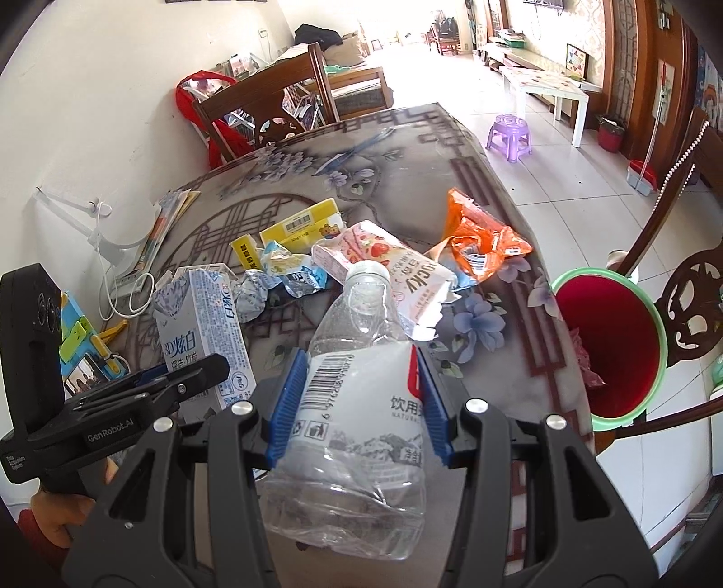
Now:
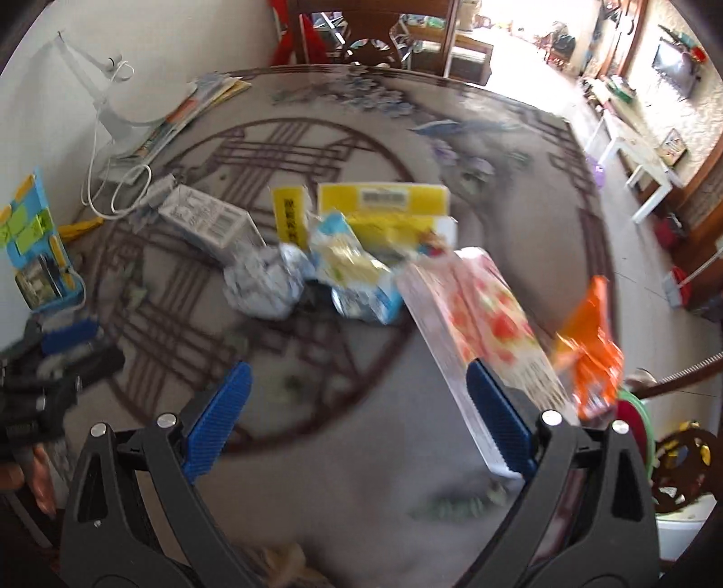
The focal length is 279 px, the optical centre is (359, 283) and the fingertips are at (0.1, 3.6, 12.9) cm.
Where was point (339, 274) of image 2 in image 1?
[279, 269]
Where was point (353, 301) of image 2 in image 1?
[295, 282]
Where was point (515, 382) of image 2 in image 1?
[392, 272]
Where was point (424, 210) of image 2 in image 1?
[321, 216]
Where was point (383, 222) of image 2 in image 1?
[299, 234]
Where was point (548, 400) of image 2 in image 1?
[420, 271]
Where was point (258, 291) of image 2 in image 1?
[240, 298]
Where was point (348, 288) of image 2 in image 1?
[288, 275]
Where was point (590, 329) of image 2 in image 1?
[457, 224]
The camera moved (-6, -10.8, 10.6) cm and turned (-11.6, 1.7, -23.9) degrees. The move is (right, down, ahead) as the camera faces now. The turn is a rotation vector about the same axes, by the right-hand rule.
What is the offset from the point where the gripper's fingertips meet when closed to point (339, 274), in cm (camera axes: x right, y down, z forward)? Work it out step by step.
Same point in image 1: (279, 269)
Lens distortion: small
Corrected for the turn = (279, 269) rotated by (11.6, -1.7, 23.9) degrees = (292, 177)
Shift in y = 177 - 274 = -97 px
Pixels from centre = 177 - 283 = -106 px
Depth = (focal length * move down - pixels from centre * move ahead) / shift = (279 * (-10.8) - (-106) * 10.6) / (-97) = (-3013.2 - (-1123.6)) / (-97) = -1889.6 / (-97) = 19.5 cm
Right of the camera = (x - centre x) * depth / focal length = (339 - 359) * 19.5 / 279 = -1.4 cm
Down from the camera = (y - centre y) * depth / focal length = (274 - 283) * 19.5 / 279 = -0.6 cm
From the fingertips = (right, down, depth) - fingertips = (-1.4, -0.6, 19.5) - (0.1, 3.6, 12.9) = (-1.5, -4.2, 6.6) cm
Would closing now pinch that exact spot? no
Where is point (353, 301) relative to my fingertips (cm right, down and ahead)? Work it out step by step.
Same point in image 1: (295, 282)
Lens distortion: small
Corrected for the turn = (295, 282) rotated by (11.6, -1.7, 23.9) degrees = (302, 197)
Shift in y = 197 - 301 = -104 px
Pixels from centre = 197 - 283 = -86 px
Depth = (focal length * move down - pixels from centre * move ahead) / shift = (279 * (-10.8) - (-86) * 10.6) / (-104) = (-3013.2 - (-911.6)) / (-104) = -2101.6 / (-104) = 20.2 cm
Right of the camera = (x - centre x) * depth / focal length = (353 - 359) * 20.2 / 279 = -0.4 cm
Down from the camera = (y - centre y) * depth / focal length = (301 - 283) * 20.2 / 279 = 1.3 cm
From the fingertips = (right, down, depth) - fingertips = (-0.4, 1.3, 20.2) - (0.1, 3.6, 12.9) = (-0.5, -2.3, 7.3) cm
Would closing now pinch that exact spot? no
